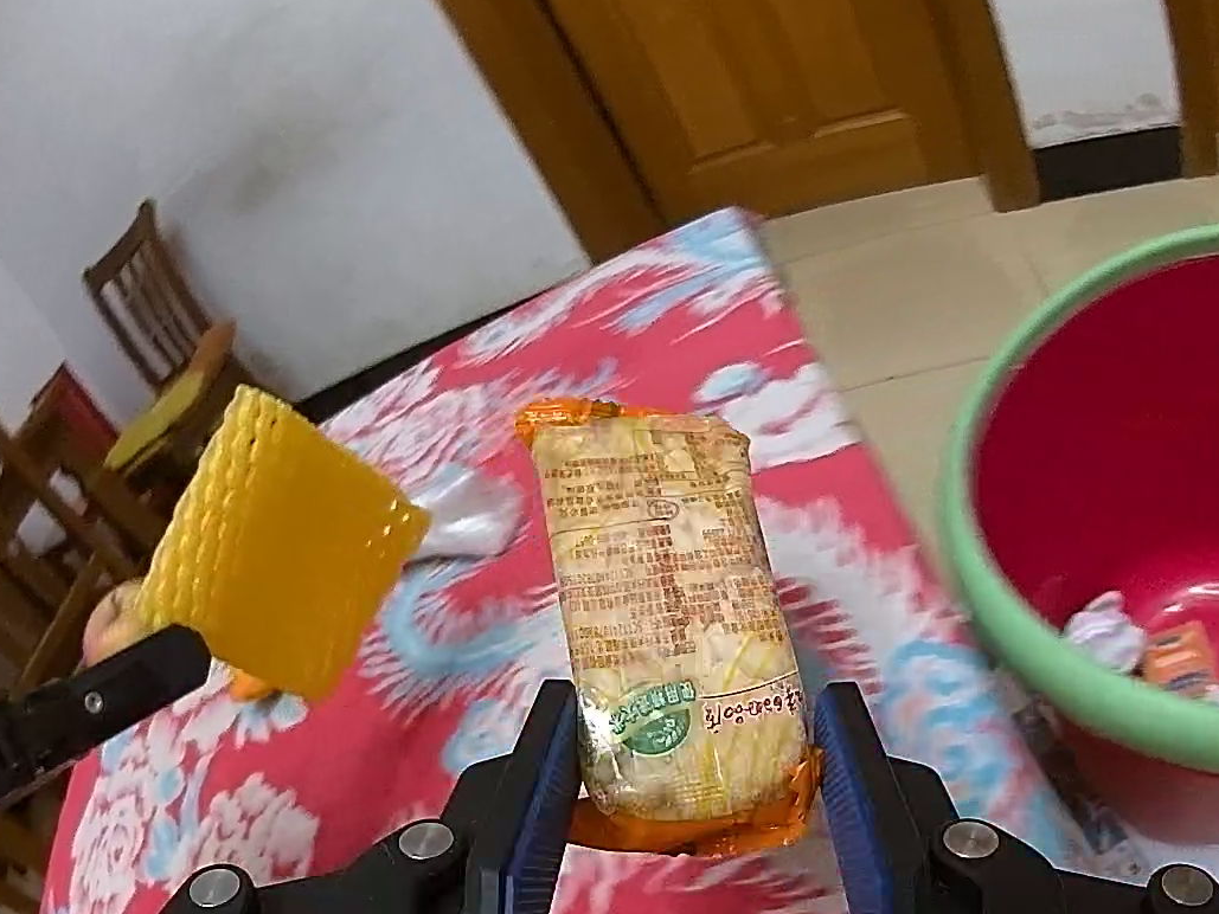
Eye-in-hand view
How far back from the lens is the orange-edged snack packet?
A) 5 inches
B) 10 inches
A

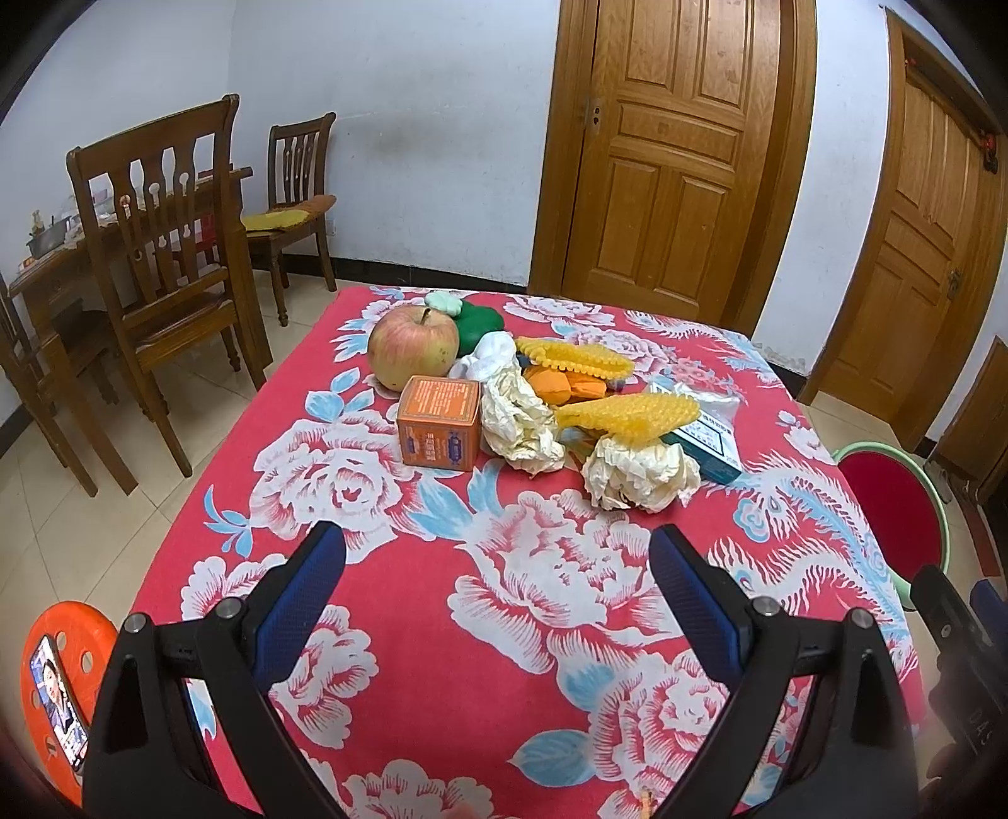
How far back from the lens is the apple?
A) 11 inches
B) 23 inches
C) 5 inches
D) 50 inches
A

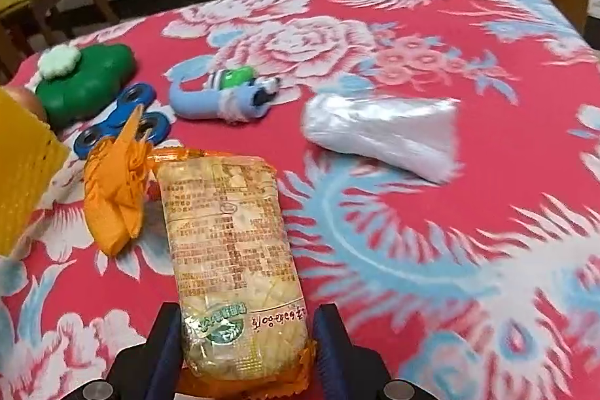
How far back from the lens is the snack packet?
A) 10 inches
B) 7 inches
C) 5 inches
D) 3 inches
C

